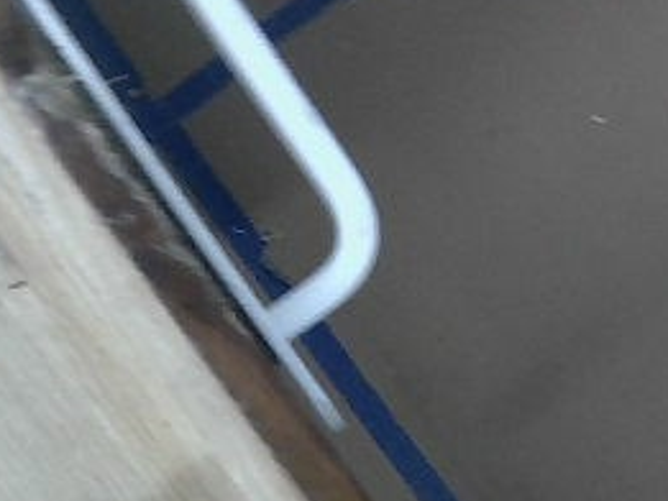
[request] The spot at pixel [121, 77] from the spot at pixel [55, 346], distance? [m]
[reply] 0.141
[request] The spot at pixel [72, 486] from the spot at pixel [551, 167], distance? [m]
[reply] 0.193
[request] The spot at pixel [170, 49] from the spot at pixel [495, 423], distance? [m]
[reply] 0.158
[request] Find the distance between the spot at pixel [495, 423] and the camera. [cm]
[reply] 38.5
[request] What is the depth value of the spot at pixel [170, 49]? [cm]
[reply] 38.4
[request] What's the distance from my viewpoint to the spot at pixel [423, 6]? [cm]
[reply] 38.4
